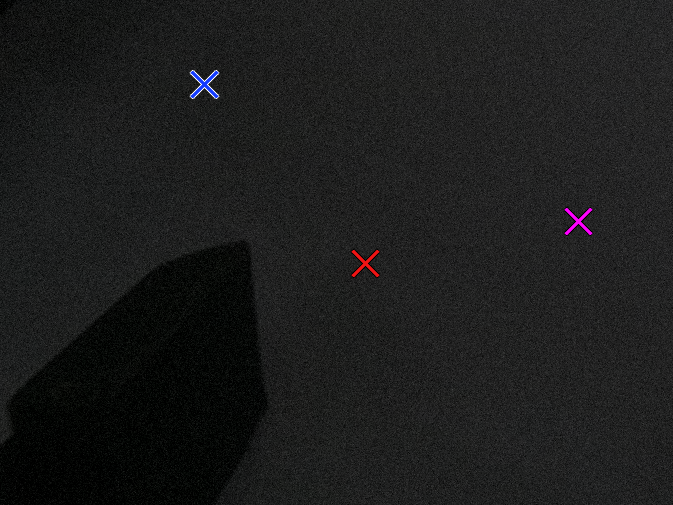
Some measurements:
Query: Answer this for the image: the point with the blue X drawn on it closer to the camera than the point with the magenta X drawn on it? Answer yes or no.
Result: No.
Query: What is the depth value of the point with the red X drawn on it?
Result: 5 inches.
